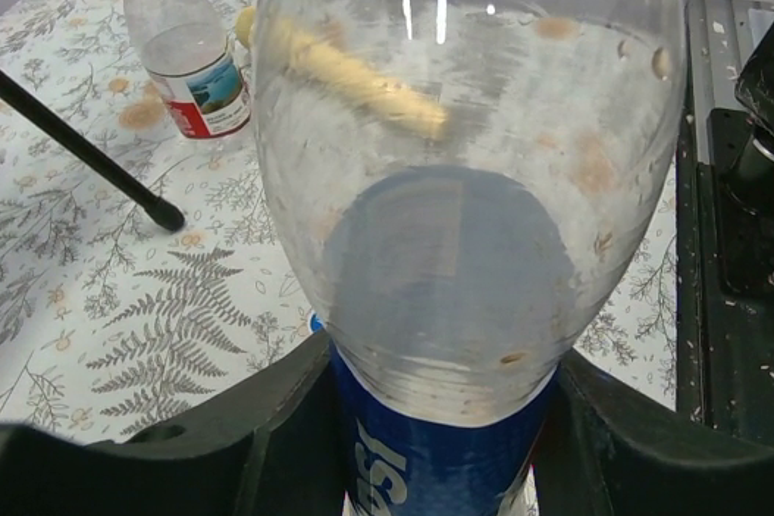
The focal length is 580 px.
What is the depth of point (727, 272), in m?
0.414
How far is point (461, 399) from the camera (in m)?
0.080
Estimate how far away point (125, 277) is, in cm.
41.2
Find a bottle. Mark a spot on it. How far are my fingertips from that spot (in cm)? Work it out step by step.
Where the fingertips would meet: pixel (441, 328), depth ~ 14.9 cm
Bottle: pixel (179, 38), depth ~ 39.7 cm
Ahead = object depth - fingertip depth = 39.7 - 14.9 = 24.8 cm
Right of the fingertips ~ -18.4 cm
Down from the fingertips ~ -17.0 cm
Straight-line distance = sqrt(ahead**2 + right**2 + down**2) = sqrt(24.8**2 + (-18.4)**2 + (-17.0)**2) = 35.3 cm
